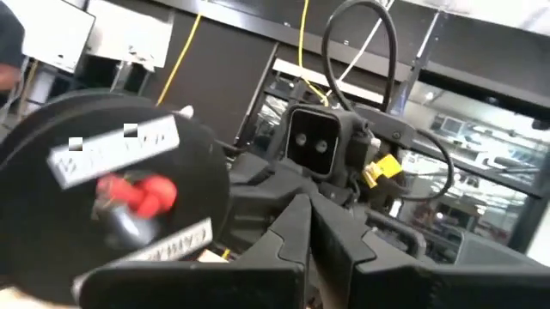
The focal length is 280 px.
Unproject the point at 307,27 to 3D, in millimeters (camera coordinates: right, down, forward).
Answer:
(350, -1540, 3272)

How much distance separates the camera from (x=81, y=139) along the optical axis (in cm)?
7.4

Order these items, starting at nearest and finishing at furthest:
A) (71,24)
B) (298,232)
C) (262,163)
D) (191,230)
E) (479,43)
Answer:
1. (298,232)
2. (191,230)
3. (262,163)
4. (479,43)
5. (71,24)

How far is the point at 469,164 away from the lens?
9.890ft

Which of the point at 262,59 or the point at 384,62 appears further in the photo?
the point at 262,59

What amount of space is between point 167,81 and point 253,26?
1335 mm

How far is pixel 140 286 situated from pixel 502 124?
378.4cm

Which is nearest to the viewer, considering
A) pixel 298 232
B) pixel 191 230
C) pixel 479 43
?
pixel 298 232

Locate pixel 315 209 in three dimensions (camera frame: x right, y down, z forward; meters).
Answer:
(0.012, 0.016, 0.087)

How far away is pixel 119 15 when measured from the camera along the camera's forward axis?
3.582 metres

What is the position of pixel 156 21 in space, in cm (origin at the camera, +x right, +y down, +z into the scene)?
(-154.2, -173.2, 352.4)

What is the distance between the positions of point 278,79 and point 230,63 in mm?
634

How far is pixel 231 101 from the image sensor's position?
3.475m

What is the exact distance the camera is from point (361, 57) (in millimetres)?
3145

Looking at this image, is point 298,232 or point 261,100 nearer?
point 298,232

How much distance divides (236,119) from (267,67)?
2.455ft

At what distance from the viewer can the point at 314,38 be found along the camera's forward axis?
324.8cm

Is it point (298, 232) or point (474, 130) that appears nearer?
point (298, 232)

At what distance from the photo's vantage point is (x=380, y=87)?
10.155 feet

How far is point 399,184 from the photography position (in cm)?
19.1

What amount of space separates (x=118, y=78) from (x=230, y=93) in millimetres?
1557

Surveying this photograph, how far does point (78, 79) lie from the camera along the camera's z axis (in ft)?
12.185

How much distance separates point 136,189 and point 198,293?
0.060m
